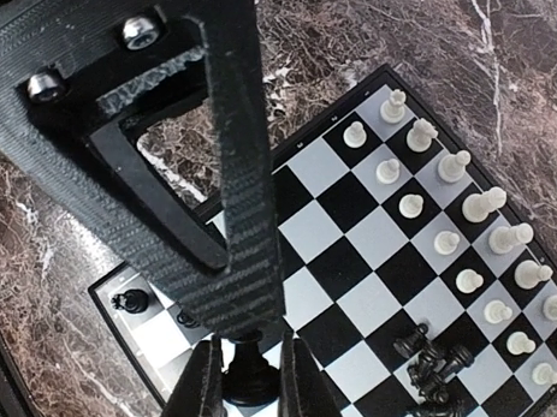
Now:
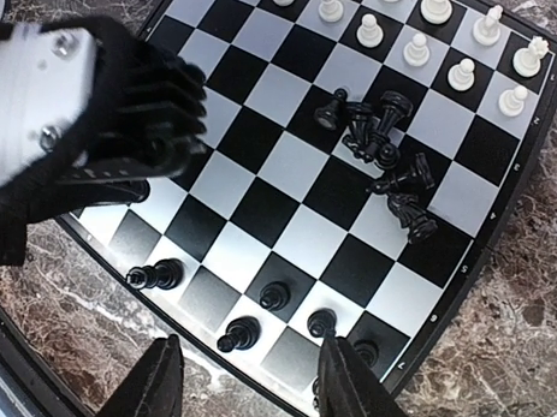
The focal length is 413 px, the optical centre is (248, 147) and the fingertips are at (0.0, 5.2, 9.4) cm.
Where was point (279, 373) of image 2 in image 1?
out of view
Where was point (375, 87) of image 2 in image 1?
[451, 329]
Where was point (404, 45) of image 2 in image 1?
[489, 300]
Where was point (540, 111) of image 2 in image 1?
out of view
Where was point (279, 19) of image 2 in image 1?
[397, 230]
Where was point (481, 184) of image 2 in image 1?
out of view
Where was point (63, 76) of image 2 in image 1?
out of view
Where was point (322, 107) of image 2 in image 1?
[404, 338]
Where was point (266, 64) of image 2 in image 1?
[370, 271]
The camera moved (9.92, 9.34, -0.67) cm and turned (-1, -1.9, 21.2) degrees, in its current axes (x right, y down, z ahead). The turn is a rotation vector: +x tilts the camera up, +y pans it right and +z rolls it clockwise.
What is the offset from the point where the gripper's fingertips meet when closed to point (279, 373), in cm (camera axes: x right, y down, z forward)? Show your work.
Same point in image 1: out of view, so can't triangulate
Depth ~ 21.3 cm
Right of the camera ~ 1.8 cm
Down from the camera ~ 13.0 cm
From the fingertips = (right, down, depth) - fingertips = (1.8, 13.0, 21.3) - (0.0, 5.2, 9.4) = (1.8, 7.8, 11.9) cm
Between the fingers? no
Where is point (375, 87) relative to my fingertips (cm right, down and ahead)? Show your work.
Same point in image 1: (451, 329)
Lens distortion: too large to triangulate
Depth ~ 23.4 cm
Right of the camera ~ 7.5 cm
Down from the camera ~ -3.5 cm
From the fingertips = (right, down, depth) - fingertips = (7.5, -3.5, 23.4) - (0.0, 5.2, 9.4) = (7.5, -8.7, 14.0) cm
Between the fingers? no
